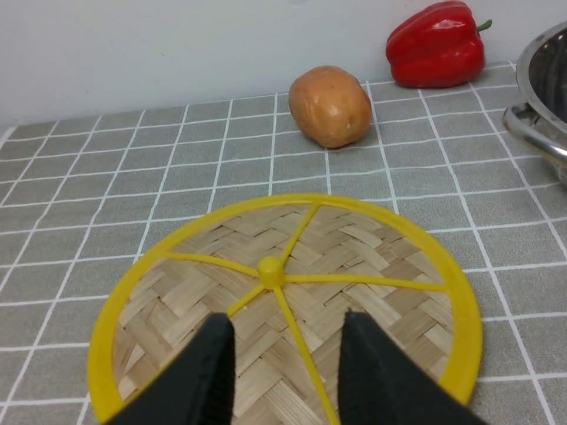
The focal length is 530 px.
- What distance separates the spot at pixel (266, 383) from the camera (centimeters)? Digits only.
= 26.1
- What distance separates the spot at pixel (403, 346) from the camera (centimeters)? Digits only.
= 27.0
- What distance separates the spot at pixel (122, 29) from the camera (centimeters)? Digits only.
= 52.0
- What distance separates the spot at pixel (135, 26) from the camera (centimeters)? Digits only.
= 51.8
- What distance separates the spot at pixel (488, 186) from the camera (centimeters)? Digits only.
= 39.0
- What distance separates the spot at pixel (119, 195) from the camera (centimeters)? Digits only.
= 43.5
